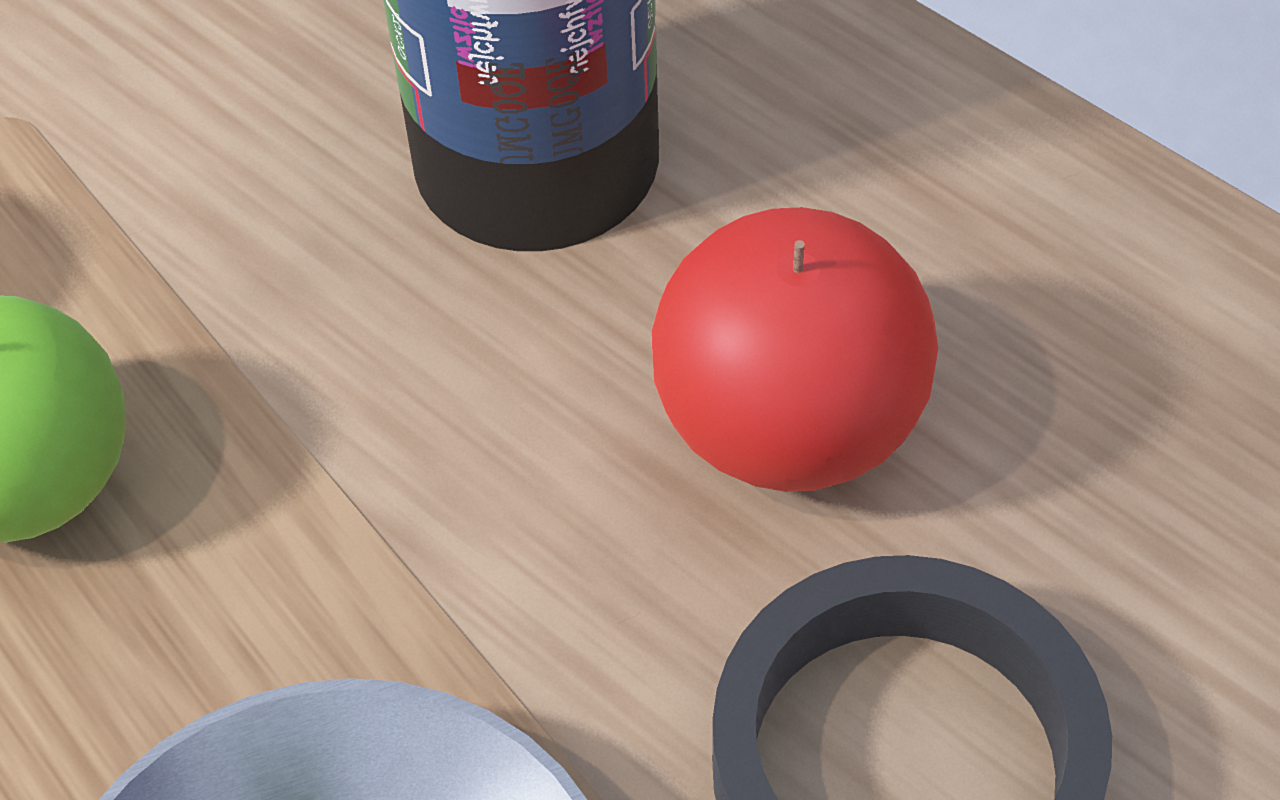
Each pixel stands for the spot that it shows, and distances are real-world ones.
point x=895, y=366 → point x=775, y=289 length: 4 cm
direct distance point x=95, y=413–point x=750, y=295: 17 cm
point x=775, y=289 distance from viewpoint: 55 cm
